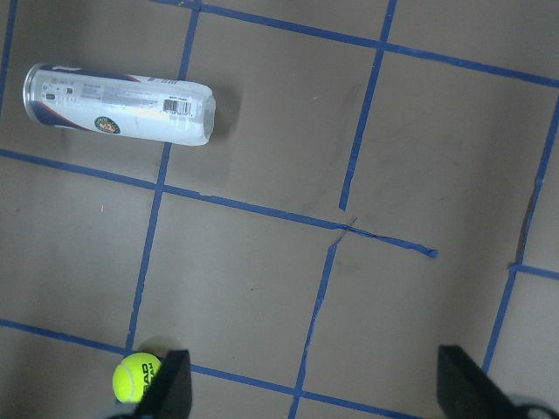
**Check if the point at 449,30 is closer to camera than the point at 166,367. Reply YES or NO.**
NO

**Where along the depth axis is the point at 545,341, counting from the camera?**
542 mm

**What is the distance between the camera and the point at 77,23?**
530 mm

